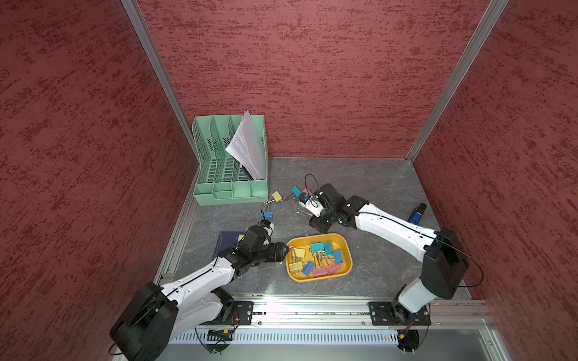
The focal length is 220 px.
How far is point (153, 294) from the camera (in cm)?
43.5
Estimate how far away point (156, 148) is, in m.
0.879
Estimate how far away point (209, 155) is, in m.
1.194
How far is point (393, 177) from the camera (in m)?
1.155
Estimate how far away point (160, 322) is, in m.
0.409
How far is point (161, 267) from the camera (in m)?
0.905
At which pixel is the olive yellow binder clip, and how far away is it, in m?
(298, 253), 0.868 m
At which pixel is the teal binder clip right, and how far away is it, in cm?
(329, 245), 88.7 cm
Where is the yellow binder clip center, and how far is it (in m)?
(294, 266), 0.835 m
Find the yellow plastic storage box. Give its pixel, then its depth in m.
(318, 257), 0.876 m
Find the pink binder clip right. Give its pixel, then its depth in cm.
(334, 268), 83.1 cm
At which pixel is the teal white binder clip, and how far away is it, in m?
(315, 248), 0.891 m
